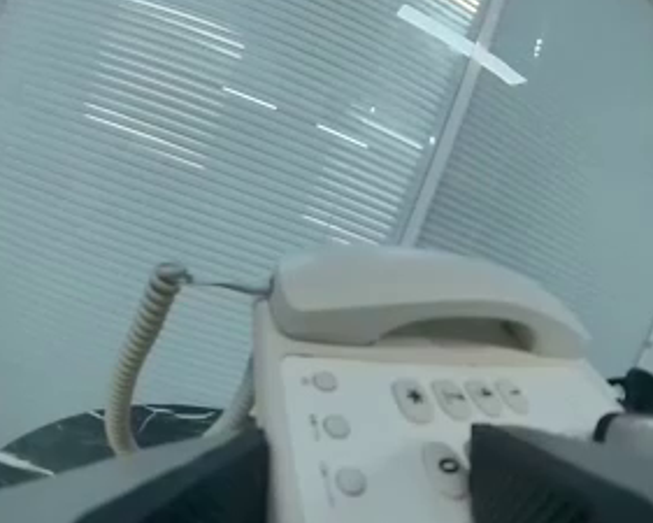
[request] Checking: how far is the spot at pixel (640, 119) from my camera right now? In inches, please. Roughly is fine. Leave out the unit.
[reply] 33
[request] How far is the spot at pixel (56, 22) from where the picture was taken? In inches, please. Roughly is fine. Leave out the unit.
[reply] 23
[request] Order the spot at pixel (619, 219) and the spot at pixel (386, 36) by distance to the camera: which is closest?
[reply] spot at pixel (386, 36)
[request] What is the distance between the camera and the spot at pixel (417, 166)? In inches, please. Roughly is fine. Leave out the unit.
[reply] 30
